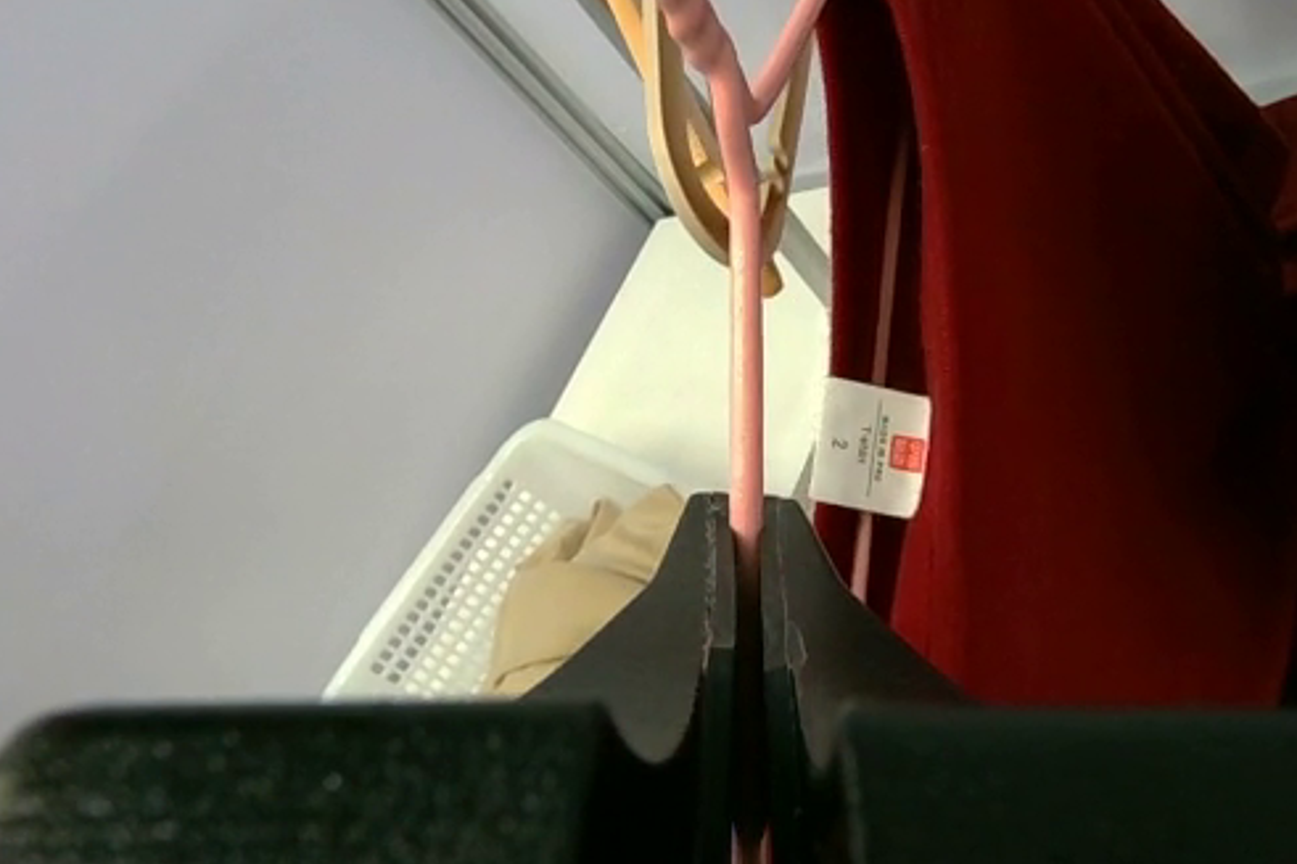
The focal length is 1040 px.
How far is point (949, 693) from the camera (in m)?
0.082
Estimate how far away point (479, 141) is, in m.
0.947
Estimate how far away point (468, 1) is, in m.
0.916
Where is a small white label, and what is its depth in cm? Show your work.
Position in the image: (873, 432)
Edges: (862, 508), (881, 390)
Apparent span = sqrt((881 - 862)^2 + (508 - 390)^2) = 120 px
Actual span: about 2.4 cm
Distance = focal length * actual span / apparent span = 1040 * 2.4 / 120 = 20.8 cm
